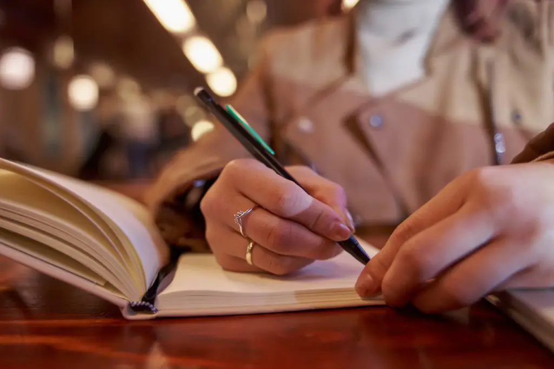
- viewer distance to the black pen: 13.1 in
- measured depth of the pen clip: 13.6 in
- range delta the spot at pixel column 21, row 196 minus the spot at pixel column 457, row 250: 1.9 in
